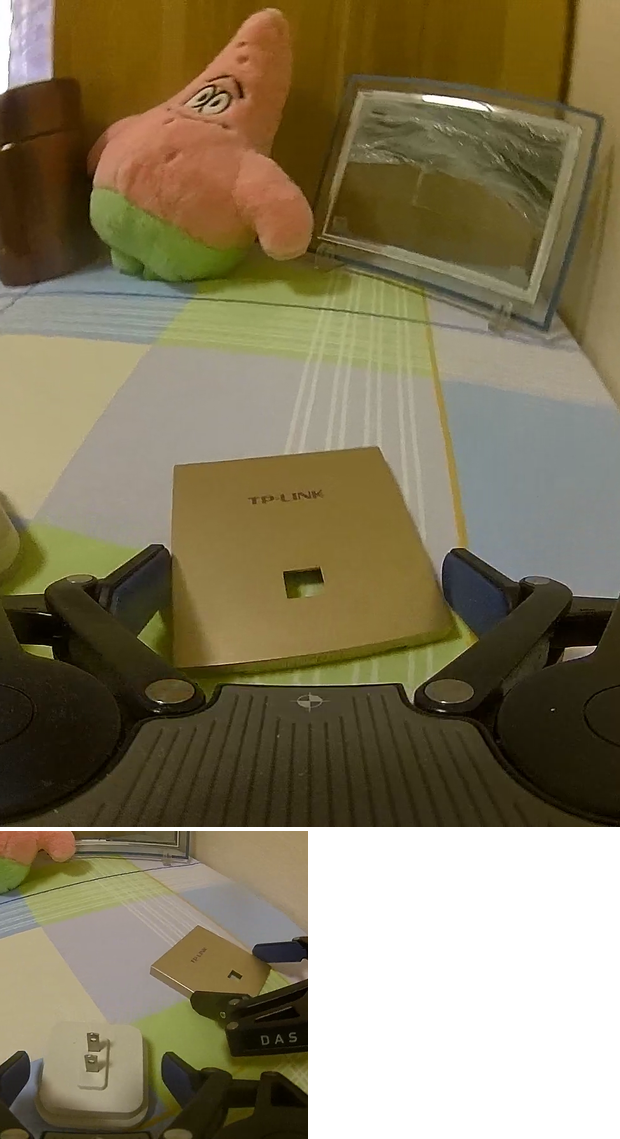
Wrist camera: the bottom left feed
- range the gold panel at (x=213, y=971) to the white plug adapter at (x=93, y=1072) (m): 0.140
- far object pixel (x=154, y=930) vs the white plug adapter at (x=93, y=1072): pixel (x=154, y=930)
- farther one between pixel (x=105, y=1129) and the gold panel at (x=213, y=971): gold panel at (x=213, y=971)
